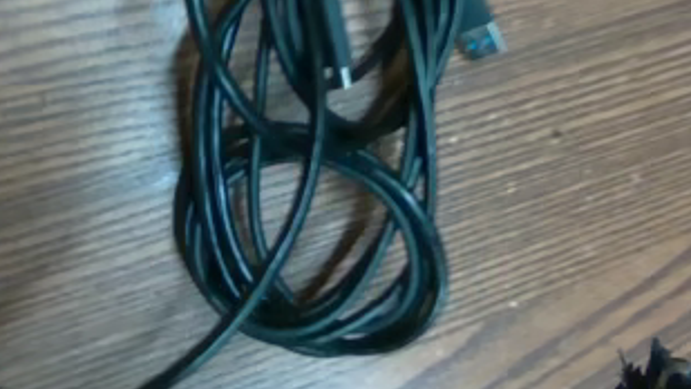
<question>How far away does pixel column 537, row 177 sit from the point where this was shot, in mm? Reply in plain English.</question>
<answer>Its depth is about 269 mm.</answer>
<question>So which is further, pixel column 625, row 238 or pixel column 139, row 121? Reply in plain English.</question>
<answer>Pixel column 625, row 238 is the more distant one.</answer>
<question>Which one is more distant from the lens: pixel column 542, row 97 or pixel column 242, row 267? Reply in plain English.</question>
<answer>Pixel column 542, row 97 is more distant.</answer>
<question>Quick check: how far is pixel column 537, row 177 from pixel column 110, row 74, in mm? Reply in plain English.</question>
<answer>Around 154 mm.</answer>
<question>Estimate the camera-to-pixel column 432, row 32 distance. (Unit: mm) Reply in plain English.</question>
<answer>About 230 mm from the camera.</answer>
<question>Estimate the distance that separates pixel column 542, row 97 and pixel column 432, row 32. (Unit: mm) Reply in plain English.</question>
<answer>Close to 59 mm.</answer>
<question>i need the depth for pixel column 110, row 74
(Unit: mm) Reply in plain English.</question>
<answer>Close to 214 mm.</answer>
